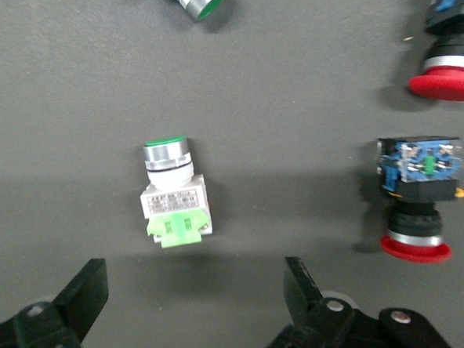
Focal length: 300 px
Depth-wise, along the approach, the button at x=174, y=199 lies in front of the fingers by 15 millimetres.
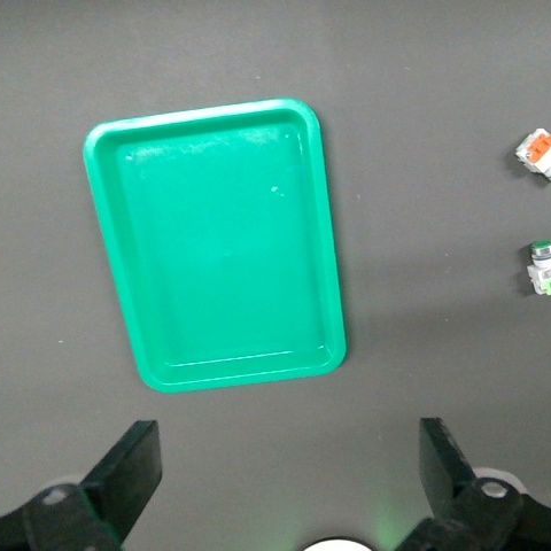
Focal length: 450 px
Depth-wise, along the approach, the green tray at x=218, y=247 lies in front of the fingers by 389 millimetres.
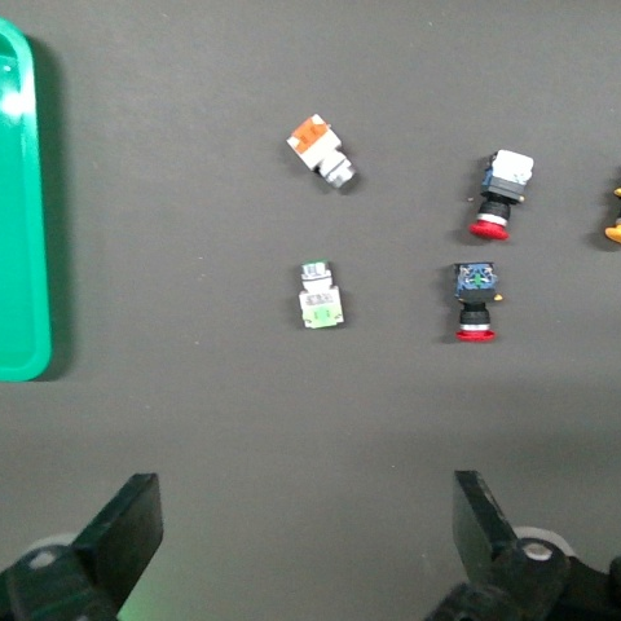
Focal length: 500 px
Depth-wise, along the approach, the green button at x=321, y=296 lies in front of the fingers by 318 millimetres.
